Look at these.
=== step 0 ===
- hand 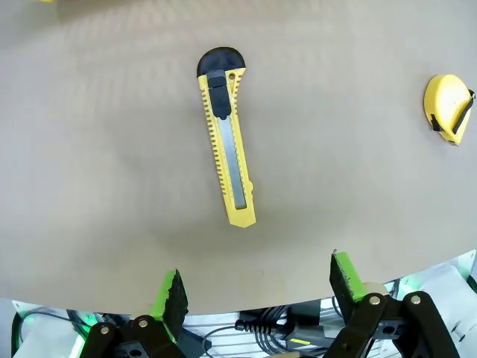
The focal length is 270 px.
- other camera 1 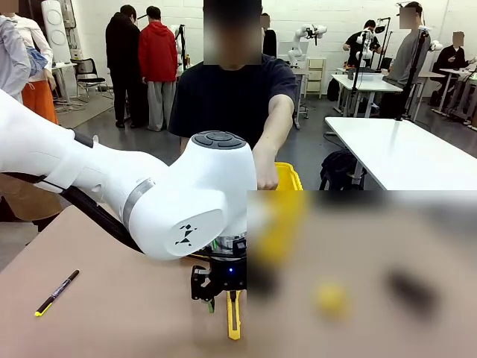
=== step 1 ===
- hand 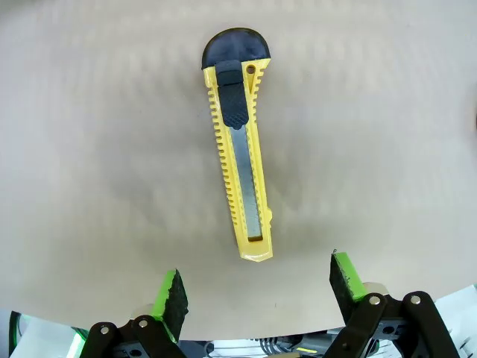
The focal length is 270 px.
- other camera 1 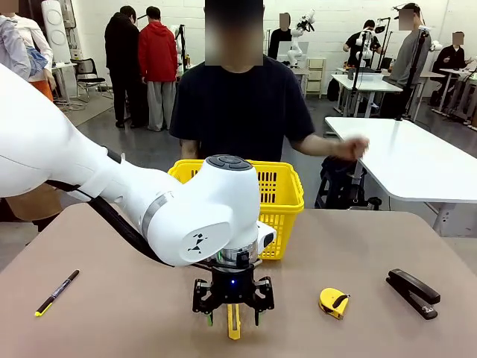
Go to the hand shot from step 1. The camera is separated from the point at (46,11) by 0.12 m.
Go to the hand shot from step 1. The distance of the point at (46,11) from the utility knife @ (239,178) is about 0.18 m.
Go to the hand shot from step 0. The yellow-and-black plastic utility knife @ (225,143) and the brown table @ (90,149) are 0.12 m apart.
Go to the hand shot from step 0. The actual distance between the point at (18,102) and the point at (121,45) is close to 0.12 m.
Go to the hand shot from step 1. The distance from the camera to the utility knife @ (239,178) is 0.16 m.
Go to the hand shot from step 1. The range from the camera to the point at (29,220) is 0.18 m.
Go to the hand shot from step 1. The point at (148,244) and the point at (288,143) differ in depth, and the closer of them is the point at (288,143).
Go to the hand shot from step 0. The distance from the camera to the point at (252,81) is 0.20 m.
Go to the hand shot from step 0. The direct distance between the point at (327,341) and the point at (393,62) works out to 0.44 m.
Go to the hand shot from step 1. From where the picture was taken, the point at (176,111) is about 0.15 m away.
